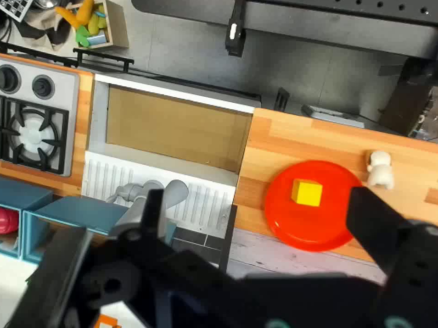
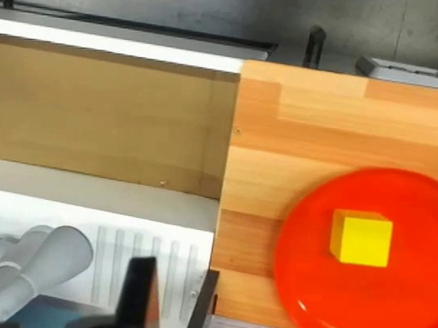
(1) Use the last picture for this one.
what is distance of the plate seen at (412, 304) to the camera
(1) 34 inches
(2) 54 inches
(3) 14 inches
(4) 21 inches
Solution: 4
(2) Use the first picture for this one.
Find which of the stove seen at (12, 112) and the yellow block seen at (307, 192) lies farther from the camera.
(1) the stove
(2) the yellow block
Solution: 1
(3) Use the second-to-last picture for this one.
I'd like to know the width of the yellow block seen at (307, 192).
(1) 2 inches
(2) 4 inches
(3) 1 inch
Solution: 1
